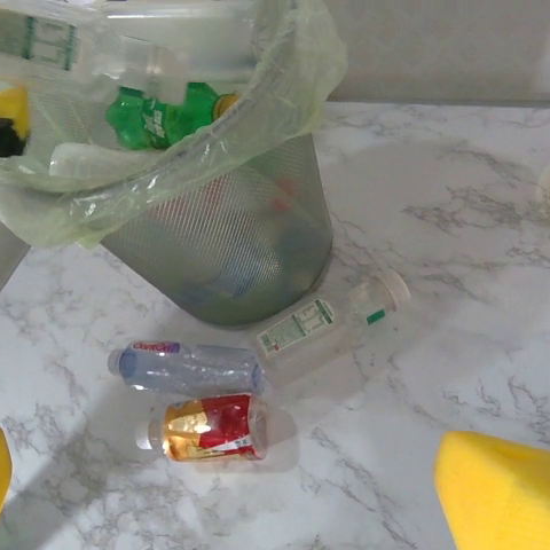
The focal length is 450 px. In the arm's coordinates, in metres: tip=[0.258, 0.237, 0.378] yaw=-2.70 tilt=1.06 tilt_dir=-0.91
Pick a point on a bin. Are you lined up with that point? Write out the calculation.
Bin: at (232, 229)
Where the gripper would land if it went straight down: (381, 545)
Error right in the image ~ -0.059 m
Error up in the image ~ 0.208 m
Image right, in the arm's axes = (cos(yaw), sin(yaw)) = (cos(-2.70), sin(-2.70)) = (-0.904, -0.427)
Image up, in the arm's axes = (-sin(yaw), cos(yaw)) = (0.427, -0.904)
Move = error right * image right + error up * image up = -0.059 * (-0.904, -0.427) + 0.208 * (0.427, -0.904) = (0.142, -0.163) m
New position = tip + move = (0.258, 0.237) + (0.142, -0.163) = (0.400, 0.074) m
Length of the move = sqrt(0.142**2 + (-0.163)**2) = 0.216 m
Lined up (within 0.02 m)? 0.216 >= 0.02, so no
